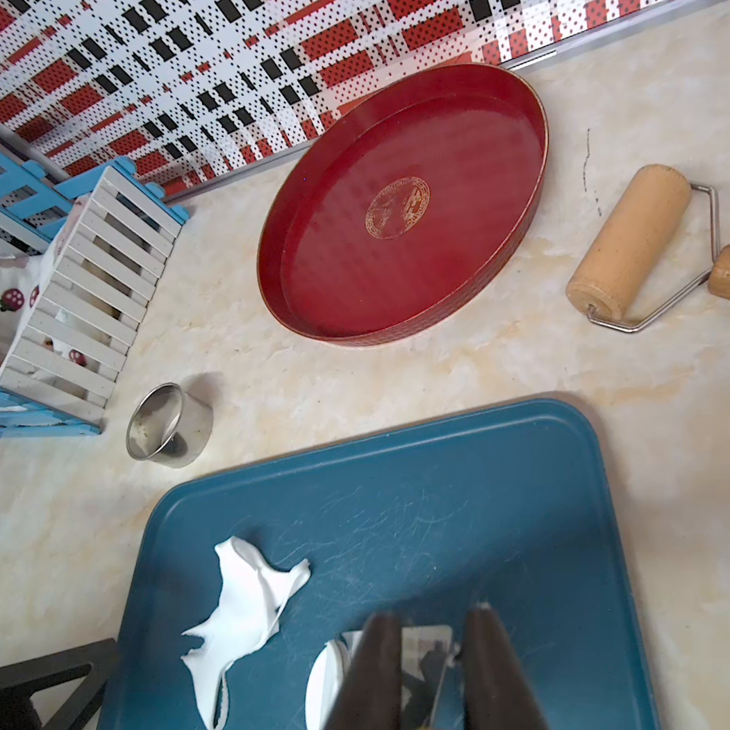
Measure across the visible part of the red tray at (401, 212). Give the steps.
Actual span: about 29.5 cm
Opposite edges: (287, 326), (528, 86)
Span in the image = sqrt((528 - 287)^2 + (326 - 86)^2) = 340 px
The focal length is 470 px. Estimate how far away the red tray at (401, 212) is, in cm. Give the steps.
Distance = focal length * actual span / span in the image = 470 * 29.5 / 340 = 40.8 cm
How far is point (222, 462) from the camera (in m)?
0.42
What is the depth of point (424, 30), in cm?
51.1
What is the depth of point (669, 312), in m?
0.30
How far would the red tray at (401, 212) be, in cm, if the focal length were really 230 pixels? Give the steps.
Distance = focal length * actual span / span in the image = 230 * 29.5 / 340 = 20.0 cm
